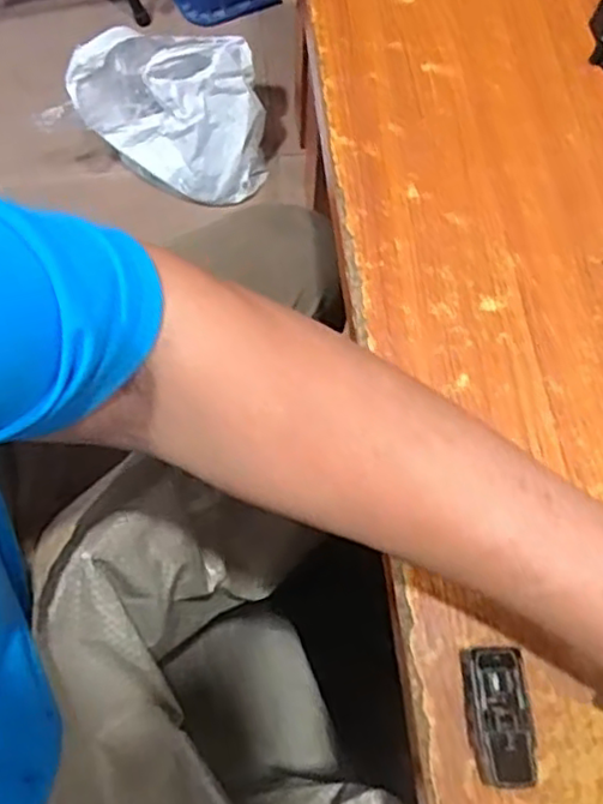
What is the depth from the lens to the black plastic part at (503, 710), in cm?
31.4
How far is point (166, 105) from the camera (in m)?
0.989
